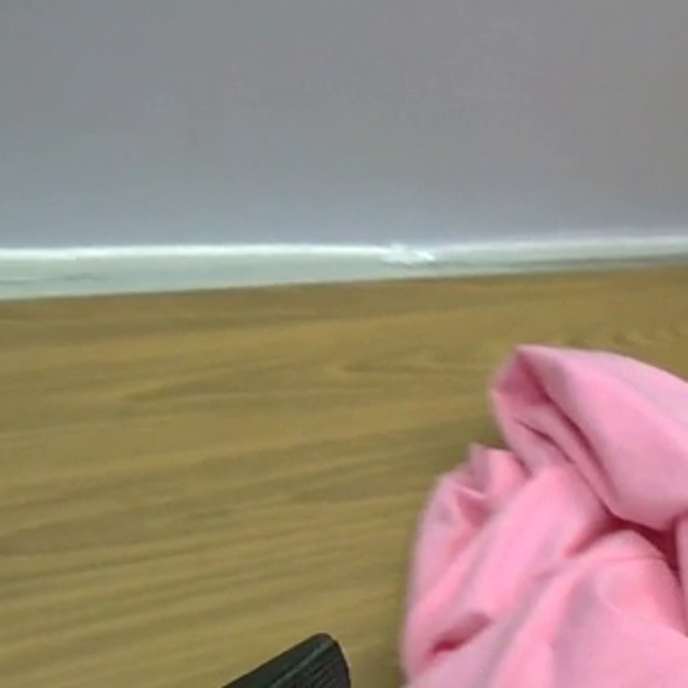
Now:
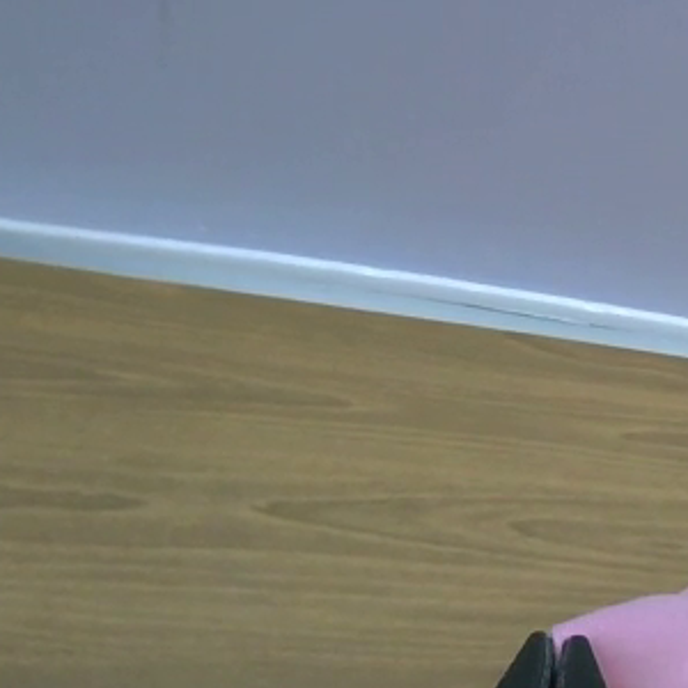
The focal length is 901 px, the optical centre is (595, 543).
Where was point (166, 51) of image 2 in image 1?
out of view
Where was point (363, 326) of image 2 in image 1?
out of view
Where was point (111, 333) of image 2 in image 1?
out of view
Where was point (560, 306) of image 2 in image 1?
[7, 260]
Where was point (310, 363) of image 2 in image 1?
out of view
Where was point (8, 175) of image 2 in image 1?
out of view
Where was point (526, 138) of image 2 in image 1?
out of view
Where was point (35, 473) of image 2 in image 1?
out of view
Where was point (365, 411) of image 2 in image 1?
out of view
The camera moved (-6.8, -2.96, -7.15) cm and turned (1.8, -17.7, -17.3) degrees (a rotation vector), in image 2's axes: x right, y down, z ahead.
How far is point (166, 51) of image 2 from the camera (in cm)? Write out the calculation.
Match in image 1: out of view, so can't triangulate
Estimated depth ≈ 43.2 cm
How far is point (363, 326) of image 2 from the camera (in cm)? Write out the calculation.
Match in image 1: out of view, so can't triangulate
Estimated depth ≈ 50.7 cm
